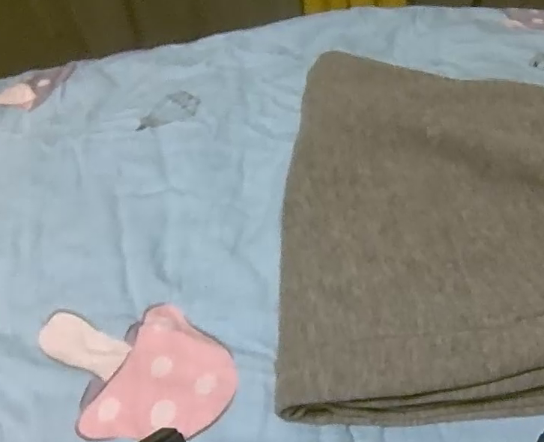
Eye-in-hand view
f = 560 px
How far is the pink mushroom at pixel <151, 371> from me, looking through this camera, in centimeters? Just the number.
35.0
Where along the depth axis is the spot at pixel <273, 293>, counting from the camera, in centimeters? Just the number.
37.0
Find the real distance, not the image one, between the pink mushroom at pixel <151, 371> and the spot at pixel <232, 79>. [centimeters] Just the number.
31.0
Estimate depth: the spot at pixel <148, 122>. [centimeters] Just the number.
52.3
Is the spot at pixel <232, 79> less than 100 centimetres out from the lens?
yes
The spot at pixel <235, 77> or the spot at pixel <213, 177>: which one is nearer the camera?
spot at pixel <213, 177>
Tell me the distance from the viewpoint to the spot at pixel <196, 344>. [centimeters] Just the number.
35.6
Estimate the camera's range to the spot at pixel <209, 99>. [centimeters] Just the number.
52.4
